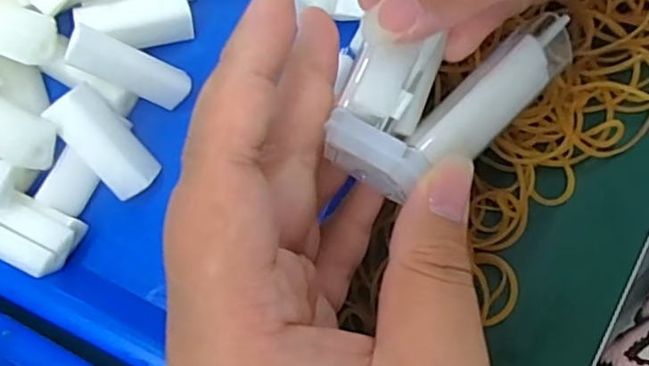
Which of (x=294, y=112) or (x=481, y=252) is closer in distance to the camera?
(x=294, y=112)

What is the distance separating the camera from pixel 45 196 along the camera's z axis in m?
0.234

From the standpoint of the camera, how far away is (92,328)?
0.703 feet

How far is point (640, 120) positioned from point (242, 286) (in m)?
0.205

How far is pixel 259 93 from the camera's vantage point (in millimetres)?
136

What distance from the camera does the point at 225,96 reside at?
0.133 m

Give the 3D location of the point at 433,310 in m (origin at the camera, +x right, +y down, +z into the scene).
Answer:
(0.026, 0.030, 0.143)

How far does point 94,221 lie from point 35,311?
43 mm

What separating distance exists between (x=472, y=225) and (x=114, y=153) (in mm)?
143

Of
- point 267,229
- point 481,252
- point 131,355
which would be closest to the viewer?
point 267,229

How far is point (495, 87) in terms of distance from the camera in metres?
0.165

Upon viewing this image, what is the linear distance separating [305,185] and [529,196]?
0.122 metres

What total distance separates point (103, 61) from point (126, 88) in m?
0.016

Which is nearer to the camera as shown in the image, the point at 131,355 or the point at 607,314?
the point at 131,355

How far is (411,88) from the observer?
16.2 cm

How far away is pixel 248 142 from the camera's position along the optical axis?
0.441 feet

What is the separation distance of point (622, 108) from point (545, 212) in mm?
59

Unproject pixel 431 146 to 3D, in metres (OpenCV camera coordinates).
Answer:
(0.028, -0.010, 0.161)

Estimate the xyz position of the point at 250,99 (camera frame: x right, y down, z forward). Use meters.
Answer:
(-0.017, -0.019, 0.135)

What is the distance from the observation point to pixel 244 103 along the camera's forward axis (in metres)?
0.134

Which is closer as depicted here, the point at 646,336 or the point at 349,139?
the point at 349,139

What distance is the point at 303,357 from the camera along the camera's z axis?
0.433ft

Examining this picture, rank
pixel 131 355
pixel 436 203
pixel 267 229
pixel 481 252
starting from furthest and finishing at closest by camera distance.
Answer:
pixel 481 252 > pixel 131 355 > pixel 436 203 > pixel 267 229
